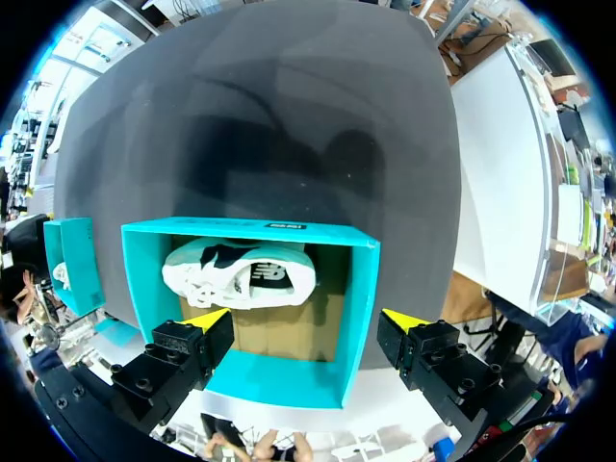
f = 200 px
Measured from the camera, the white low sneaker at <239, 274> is 26 centimetres away.
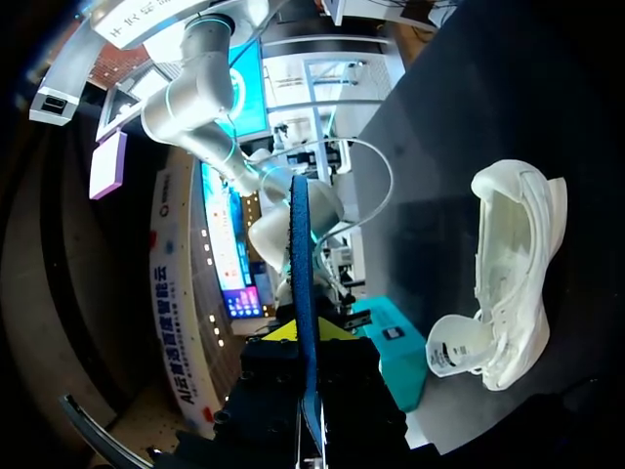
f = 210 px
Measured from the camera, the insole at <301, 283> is 8 centimetres away.
